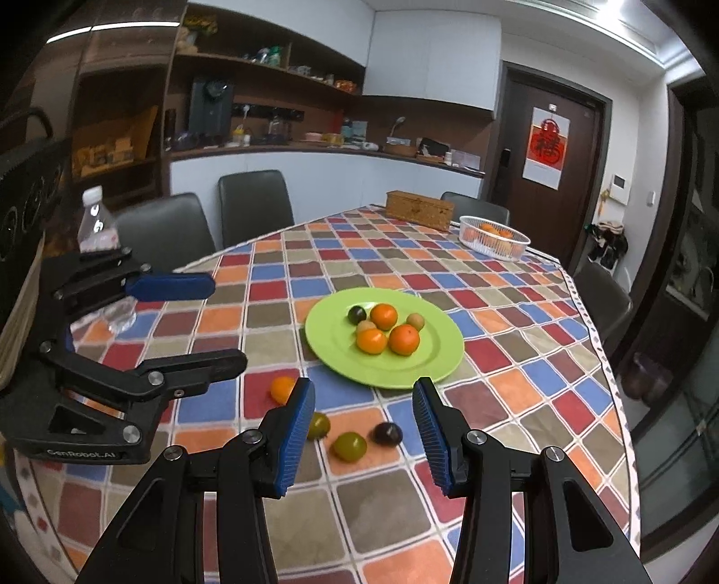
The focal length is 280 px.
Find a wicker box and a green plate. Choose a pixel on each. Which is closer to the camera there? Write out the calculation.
Wicker box: pixel (420, 210), depth ≈ 95.7 cm
Green plate: pixel (330, 333), depth ≈ 36.6 cm
Compare the depths: 36.6 < 95.7
Closer: green plate
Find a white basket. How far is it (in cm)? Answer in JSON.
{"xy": [510, 248], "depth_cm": 75.6}
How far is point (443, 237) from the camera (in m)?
0.89
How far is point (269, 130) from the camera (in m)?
1.42
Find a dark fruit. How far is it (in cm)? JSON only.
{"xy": [388, 435], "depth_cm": 23.6}
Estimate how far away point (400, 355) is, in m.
0.35
